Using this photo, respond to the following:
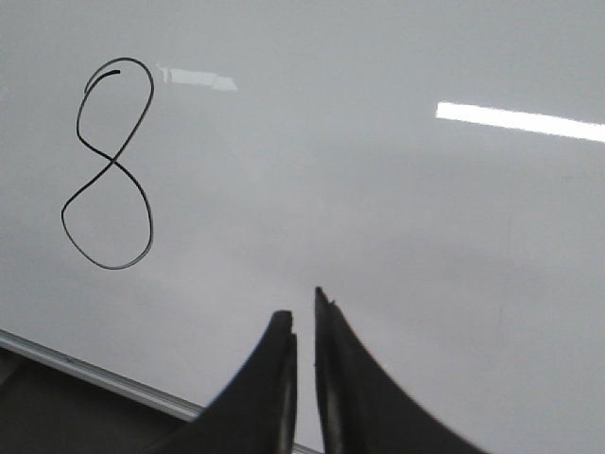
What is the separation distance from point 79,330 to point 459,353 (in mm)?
334

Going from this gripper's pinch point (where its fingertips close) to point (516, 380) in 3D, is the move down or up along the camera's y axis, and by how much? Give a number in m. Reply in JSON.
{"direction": "down", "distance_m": 0.069}

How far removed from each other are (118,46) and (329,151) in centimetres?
19.7

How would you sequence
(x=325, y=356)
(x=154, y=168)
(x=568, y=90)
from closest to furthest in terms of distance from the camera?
(x=325, y=356)
(x=568, y=90)
(x=154, y=168)

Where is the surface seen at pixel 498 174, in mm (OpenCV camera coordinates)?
(118, -26, 285)

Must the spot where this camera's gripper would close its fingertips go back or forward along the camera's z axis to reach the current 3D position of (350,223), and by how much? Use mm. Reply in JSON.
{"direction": "forward", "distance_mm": 201}

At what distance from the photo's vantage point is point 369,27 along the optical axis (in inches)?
12.04

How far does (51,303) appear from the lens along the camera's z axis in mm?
434

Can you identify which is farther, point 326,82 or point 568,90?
point 326,82

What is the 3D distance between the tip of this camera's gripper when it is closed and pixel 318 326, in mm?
5

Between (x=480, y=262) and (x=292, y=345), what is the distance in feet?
0.698

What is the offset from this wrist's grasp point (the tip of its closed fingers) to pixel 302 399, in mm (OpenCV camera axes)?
(-3, 104, 228)

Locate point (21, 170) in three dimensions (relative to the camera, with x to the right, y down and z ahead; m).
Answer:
(-0.260, -0.042, 0.426)

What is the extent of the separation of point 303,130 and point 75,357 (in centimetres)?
31.2

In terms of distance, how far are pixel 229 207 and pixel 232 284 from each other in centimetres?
5.9

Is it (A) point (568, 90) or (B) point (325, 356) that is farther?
(A) point (568, 90)

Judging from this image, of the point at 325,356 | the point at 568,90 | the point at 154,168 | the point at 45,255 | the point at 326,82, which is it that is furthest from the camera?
the point at 45,255

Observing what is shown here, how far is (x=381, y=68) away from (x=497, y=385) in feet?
0.705

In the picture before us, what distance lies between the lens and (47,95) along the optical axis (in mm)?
404

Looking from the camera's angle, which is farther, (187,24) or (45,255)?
(45,255)

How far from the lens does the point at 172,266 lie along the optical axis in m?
0.378

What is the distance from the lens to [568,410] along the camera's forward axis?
27.9 cm

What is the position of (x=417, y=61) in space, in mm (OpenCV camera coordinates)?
(71, -99, 297)

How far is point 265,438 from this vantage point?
7.9 centimetres

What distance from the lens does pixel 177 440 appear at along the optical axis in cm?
6.4

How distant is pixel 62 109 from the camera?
0.401 metres

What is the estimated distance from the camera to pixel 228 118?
0.347 m
